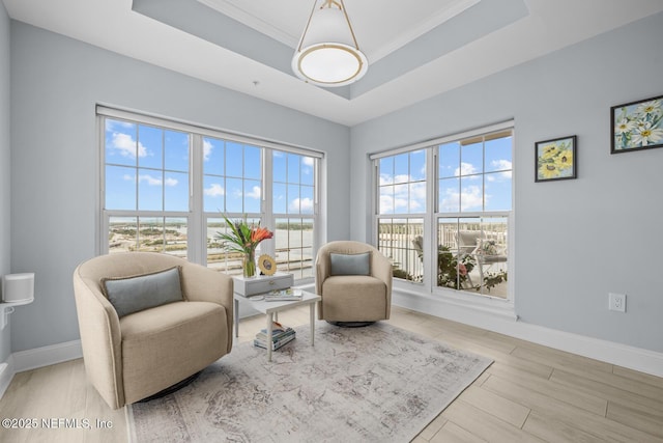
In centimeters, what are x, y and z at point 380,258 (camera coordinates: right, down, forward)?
(54, 41, 319)

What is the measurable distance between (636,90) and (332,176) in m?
3.12

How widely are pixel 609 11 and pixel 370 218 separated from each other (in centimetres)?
301

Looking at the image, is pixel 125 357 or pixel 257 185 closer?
pixel 125 357

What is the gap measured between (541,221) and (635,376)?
4.17 ft

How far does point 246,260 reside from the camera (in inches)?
104

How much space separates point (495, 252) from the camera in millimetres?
3082

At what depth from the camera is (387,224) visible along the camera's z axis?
4188 mm

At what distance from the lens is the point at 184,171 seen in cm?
309

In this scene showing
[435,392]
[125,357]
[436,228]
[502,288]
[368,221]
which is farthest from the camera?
[368,221]

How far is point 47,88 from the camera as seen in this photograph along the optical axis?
89.4 inches

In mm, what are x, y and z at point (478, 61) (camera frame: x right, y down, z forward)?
(1363, -1483, 2705)

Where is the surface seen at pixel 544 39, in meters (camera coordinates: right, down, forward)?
(1.75, -1.49, 2.39)

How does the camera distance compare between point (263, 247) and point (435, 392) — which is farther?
point (263, 247)

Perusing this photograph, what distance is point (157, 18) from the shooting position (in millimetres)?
2188

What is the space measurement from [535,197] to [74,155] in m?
4.01

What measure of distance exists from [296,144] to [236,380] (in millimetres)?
2820

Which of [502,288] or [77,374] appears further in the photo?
[502,288]

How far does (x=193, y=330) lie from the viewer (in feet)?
6.12

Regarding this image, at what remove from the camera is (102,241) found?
8.53ft

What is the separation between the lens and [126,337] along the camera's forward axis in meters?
1.60

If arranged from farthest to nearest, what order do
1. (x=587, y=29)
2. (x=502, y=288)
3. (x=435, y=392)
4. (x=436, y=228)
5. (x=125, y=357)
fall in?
(x=436, y=228)
(x=502, y=288)
(x=587, y=29)
(x=435, y=392)
(x=125, y=357)

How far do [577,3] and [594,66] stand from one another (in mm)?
623
